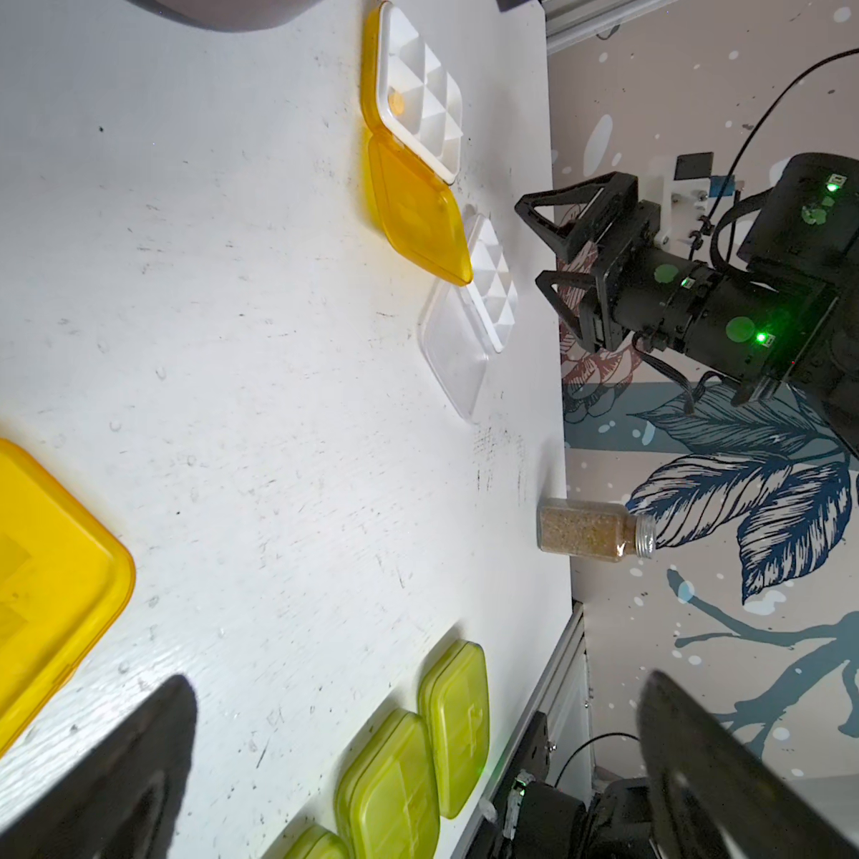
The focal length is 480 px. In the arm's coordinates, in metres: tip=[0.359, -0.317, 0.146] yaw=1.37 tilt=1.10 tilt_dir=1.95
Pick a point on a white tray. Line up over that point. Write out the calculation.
White tray: pixel (419, 91)
Going straight down, the gripper lands at: (93, 594)
Gap right in the image ~ 0.170 m
Gap up in the image ~ 0.253 m
Image right, in the arm's axes = (cos(yaw), sin(yaw)) = (cos(1.37), sin(1.37)) = (0.199, 0.980)
Image up, in the arm's axes = (-sin(yaw), cos(yaw)) = (-0.980, 0.199)
Move = gap right * image right + gap up * image up = 0.170 * (0.199, 0.980) + 0.253 * (-0.980, 0.199) = (-0.214, 0.217) m
New position = tip + move = (0.359, -0.317) + (-0.214, 0.217) = (0.145, -0.100) m
Length of the move = sqrt((-0.214)**2 + 0.217**2) = 0.305 m
Lined up before the move (within 0.02 m)? 0.305 >= 0.02, so no
